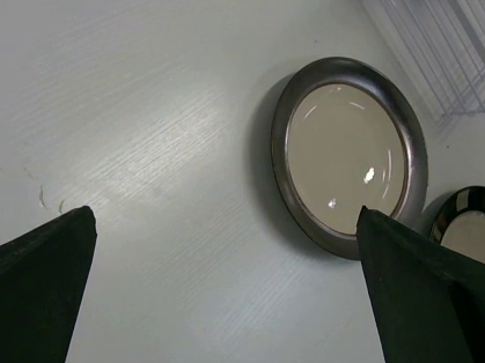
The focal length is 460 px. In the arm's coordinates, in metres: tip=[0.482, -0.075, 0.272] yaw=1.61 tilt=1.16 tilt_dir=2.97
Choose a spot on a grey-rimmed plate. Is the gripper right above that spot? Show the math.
Grey-rimmed plate: at (335, 71)
Spot straight below the gripper: (101, 255)
Error right in the image ≈ 0.231 m
Error up in the image ≈ 0.199 m
Image right, in the arm's axes = (cos(yaw), sin(yaw)) = (cos(1.61), sin(1.61)) = (-0.039, 0.999)
Image up, in the arm's axes = (-sin(yaw), cos(yaw)) = (-0.999, -0.039)
Move = error right × image right + error up × image up = 0.231 × (-0.039, 0.999) + 0.199 × (-0.999, -0.039) = (-0.208, 0.223) m
New position = tip + move = (0.482, -0.075) + (-0.208, 0.223) = (0.274, 0.148) m
Distance to move = √((-0.208)² + 0.223²) = 0.305 m
Lined up (within 0.02 m)? 0.305 ≥ 0.02, so no
